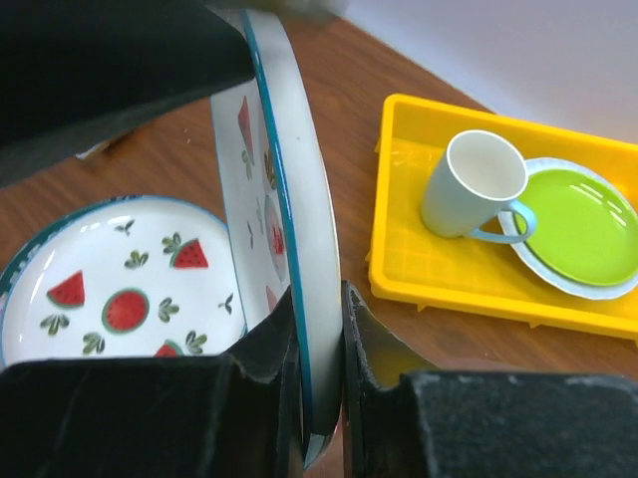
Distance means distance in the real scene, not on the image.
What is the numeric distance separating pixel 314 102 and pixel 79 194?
0.30 meters

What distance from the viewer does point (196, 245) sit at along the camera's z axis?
368mm

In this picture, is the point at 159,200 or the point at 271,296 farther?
the point at 159,200

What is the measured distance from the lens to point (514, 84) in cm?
54.8

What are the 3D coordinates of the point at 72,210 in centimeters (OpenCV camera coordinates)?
(-26.5, -3.6, 40.4)

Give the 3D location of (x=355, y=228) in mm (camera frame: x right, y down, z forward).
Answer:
(32, -19, 444)

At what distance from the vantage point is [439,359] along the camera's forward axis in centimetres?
39.3

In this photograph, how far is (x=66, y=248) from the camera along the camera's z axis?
35.5 cm

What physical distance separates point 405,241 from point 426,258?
0.098 feet

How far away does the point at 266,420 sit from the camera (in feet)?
0.17

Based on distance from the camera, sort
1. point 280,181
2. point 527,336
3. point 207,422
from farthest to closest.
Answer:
1. point 527,336
2. point 280,181
3. point 207,422

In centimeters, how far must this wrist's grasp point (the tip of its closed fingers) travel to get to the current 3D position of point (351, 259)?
27.8

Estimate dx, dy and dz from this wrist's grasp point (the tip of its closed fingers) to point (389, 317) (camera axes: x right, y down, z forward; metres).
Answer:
(0.066, 0.056, 0.256)

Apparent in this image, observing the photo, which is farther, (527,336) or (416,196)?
(416,196)

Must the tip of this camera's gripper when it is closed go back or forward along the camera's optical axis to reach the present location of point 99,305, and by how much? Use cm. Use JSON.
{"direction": "forward", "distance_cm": 19.0}

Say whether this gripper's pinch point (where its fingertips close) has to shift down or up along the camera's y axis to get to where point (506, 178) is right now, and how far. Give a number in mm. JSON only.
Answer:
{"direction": "up", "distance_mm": 84}

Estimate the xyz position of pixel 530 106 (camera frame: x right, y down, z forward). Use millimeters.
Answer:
(292, -199, 555)

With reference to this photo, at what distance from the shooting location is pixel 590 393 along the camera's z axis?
0.03 meters

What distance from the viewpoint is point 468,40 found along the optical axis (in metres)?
0.55

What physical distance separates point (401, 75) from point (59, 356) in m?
0.53

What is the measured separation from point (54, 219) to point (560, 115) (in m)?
0.64

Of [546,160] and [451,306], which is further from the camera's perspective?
[546,160]

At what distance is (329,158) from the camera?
1.577 ft

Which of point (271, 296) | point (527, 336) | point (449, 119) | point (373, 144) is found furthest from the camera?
point (373, 144)

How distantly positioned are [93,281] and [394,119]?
0.37m

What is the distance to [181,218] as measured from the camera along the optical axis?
1.238 ft

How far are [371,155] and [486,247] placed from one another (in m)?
0.18
